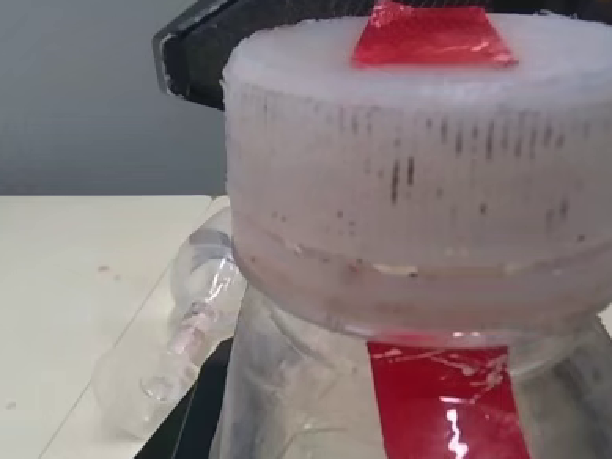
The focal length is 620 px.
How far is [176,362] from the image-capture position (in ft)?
1.097

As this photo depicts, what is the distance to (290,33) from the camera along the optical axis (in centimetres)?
7.1

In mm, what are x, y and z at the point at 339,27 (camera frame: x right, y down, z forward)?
(4, -23, 72)

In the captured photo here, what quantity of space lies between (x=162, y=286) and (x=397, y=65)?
1.411ft

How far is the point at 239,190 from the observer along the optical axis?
6.4 cm

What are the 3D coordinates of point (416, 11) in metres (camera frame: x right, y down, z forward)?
(0.012, -0.023, 0.068)

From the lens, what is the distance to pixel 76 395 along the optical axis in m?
0.369

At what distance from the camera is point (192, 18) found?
0.281ft

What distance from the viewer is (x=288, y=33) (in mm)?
71

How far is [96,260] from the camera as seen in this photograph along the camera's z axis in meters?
0.519

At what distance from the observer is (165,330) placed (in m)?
0.420

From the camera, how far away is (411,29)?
0.219ft

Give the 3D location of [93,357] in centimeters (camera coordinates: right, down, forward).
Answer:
(-13.7, 8.3, 40.0)
